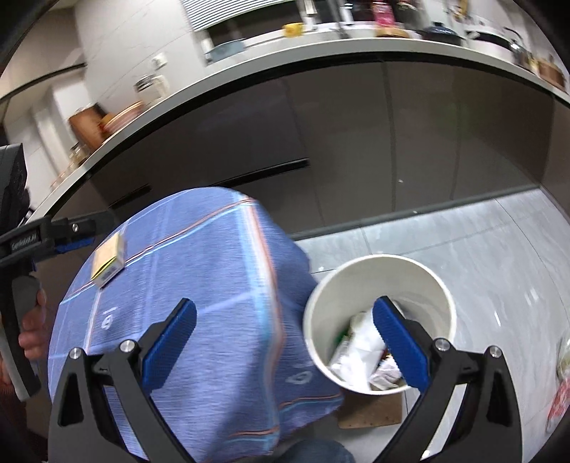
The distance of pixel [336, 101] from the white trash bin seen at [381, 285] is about 59 cm.
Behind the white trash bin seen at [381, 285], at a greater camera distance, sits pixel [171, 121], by 30 cm.
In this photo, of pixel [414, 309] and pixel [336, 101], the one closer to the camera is pixel [414, 309].
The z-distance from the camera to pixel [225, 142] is 70 cm.
